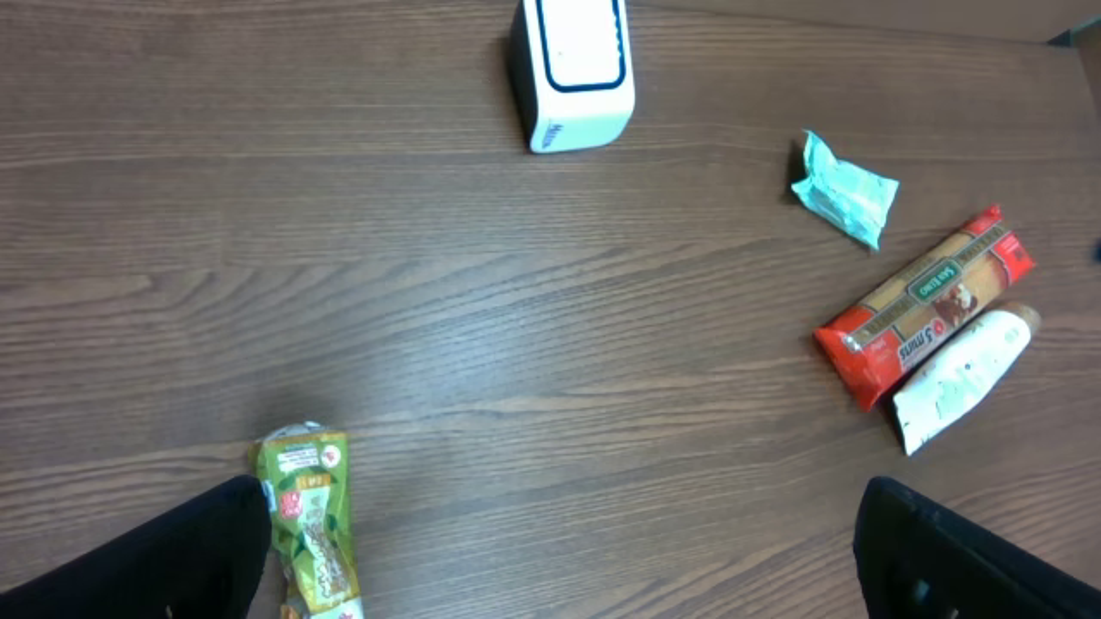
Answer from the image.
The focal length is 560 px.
the white tube_width: 2.5 inches
